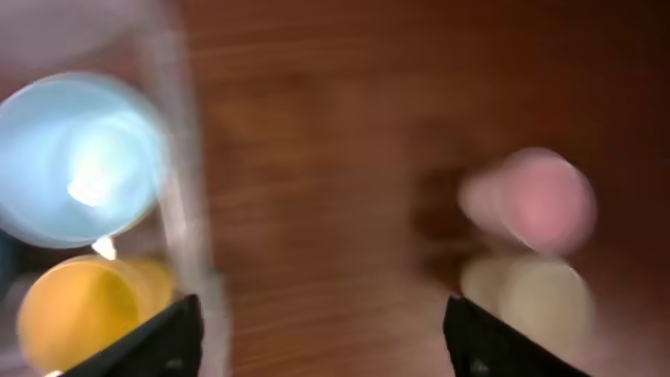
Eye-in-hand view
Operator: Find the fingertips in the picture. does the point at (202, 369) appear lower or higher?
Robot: Lower
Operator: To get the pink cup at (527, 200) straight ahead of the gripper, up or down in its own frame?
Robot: Down
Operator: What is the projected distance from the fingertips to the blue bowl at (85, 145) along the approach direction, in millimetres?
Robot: 197mm
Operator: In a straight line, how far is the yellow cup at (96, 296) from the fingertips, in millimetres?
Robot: 193mm
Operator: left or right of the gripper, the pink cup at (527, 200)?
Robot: Right
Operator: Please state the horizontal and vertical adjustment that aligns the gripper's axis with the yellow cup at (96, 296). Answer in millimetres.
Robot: Left 149mm / down 80mm
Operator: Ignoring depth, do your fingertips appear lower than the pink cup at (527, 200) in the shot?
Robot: Yes
